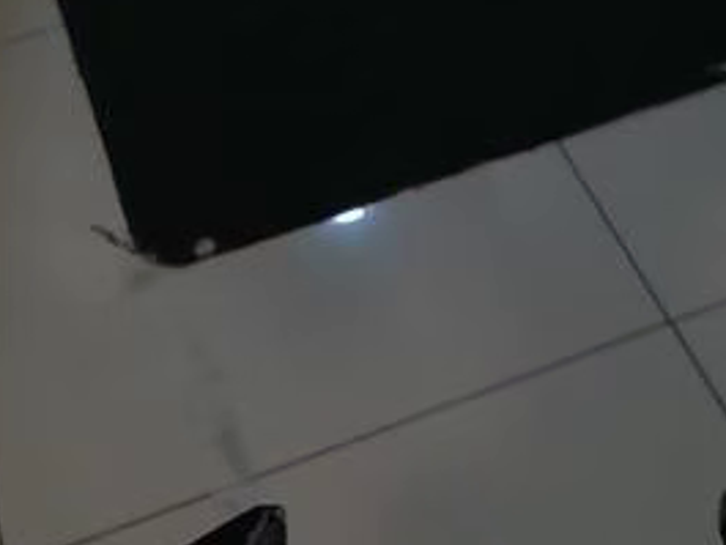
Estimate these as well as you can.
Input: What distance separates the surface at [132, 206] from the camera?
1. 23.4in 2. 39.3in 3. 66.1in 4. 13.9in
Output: 2
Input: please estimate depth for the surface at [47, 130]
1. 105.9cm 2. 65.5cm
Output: 1
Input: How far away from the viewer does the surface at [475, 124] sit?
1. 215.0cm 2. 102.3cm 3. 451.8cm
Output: 2
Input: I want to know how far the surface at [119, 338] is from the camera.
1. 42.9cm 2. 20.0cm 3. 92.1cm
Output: 3
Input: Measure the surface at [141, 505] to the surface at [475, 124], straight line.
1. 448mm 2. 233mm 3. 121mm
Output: 1
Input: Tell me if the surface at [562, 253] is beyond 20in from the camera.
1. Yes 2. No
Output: 1
